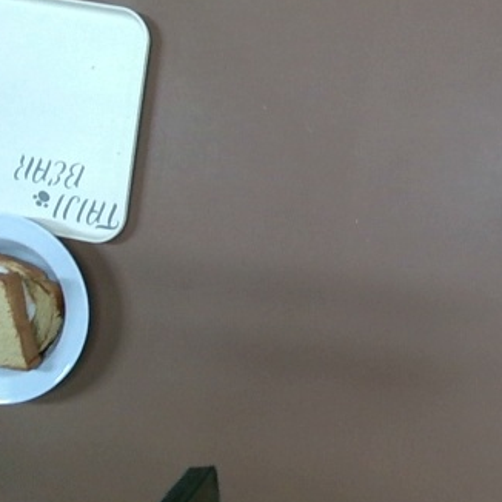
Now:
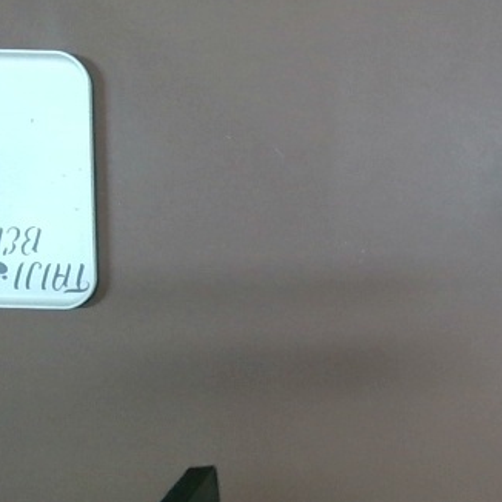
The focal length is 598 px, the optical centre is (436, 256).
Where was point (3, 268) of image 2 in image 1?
[46, 197]
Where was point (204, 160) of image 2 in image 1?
[239, 125]
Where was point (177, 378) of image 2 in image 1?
[184, 322]
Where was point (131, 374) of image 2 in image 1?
[143, 312]
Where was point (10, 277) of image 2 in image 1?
[50, 206]
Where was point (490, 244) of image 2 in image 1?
[491, 242]
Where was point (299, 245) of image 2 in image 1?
[313, 216]
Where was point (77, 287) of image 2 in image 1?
[108, 224]
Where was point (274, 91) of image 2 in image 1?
[313, 71]
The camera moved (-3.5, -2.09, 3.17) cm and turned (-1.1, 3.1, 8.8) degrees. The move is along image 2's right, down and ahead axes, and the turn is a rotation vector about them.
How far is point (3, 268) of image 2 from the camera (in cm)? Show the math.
In image 1: (46, 197)
Lens distortion: too large to triangulate
Depth ≈ 62.0 cm
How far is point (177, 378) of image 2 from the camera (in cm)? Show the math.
In image 1: (184, 322)
Lens distortion: small
With the camera's turn undone = (184, 322) rotated by (1.1, -3.1, -8.8) degrees = (158, 353)
Parallax in y = 353 − 378 = -25 px
Pixels from centre = 353 − 256 = 97 px
Depth = (focal length × move down − pixels from centre × move ahead) ÷ parallax = (598 × (-2.09) − 97 × 3.17) ÷ (-25) = (-1249.82 − 307.49) ÷ (-25) = -1557.31 ÷ (-25) = 62.3 cm
